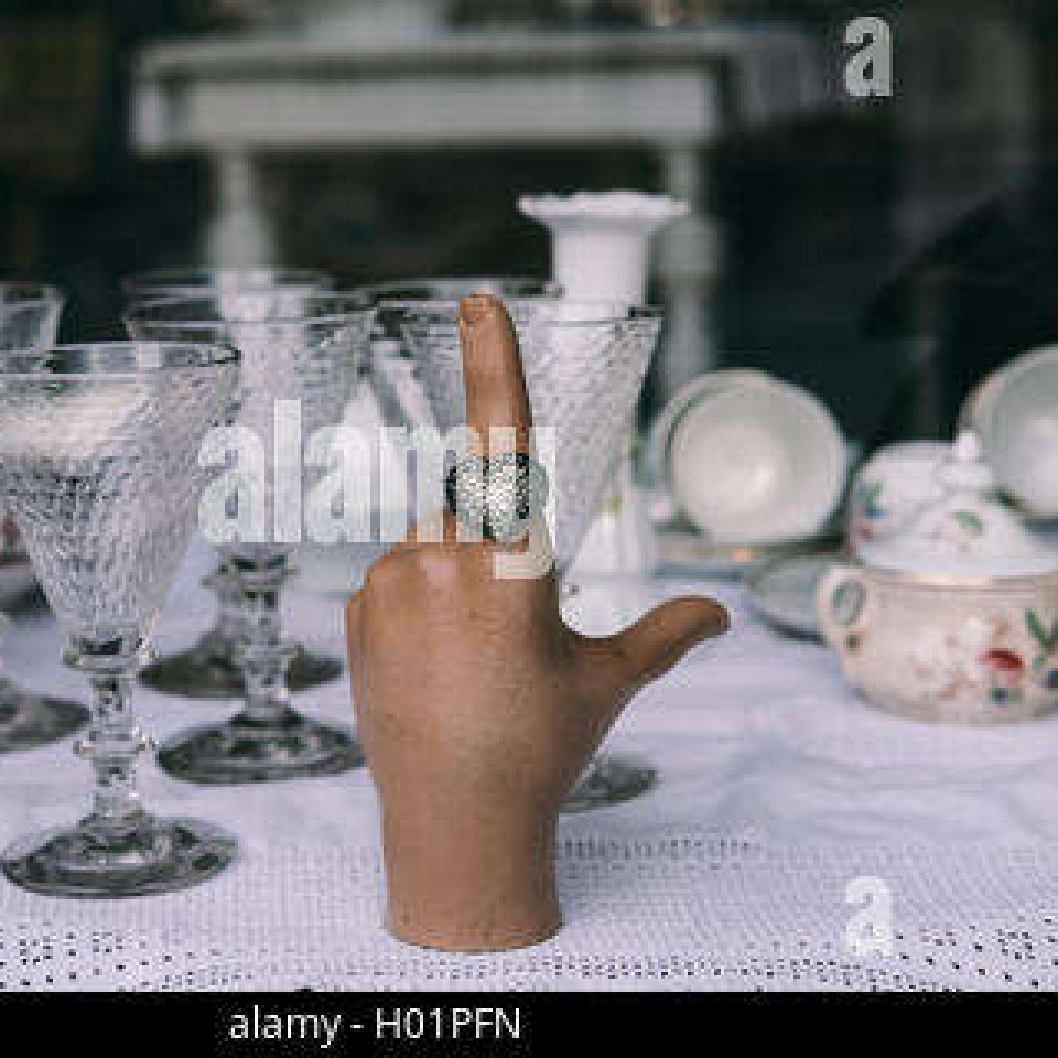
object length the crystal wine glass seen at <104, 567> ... 16.5 cm
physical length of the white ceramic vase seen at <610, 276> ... 16.1 cm
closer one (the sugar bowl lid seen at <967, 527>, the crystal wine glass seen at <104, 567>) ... the crystal wine glass
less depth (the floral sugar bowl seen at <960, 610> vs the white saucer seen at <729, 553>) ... the floral sugar bowl
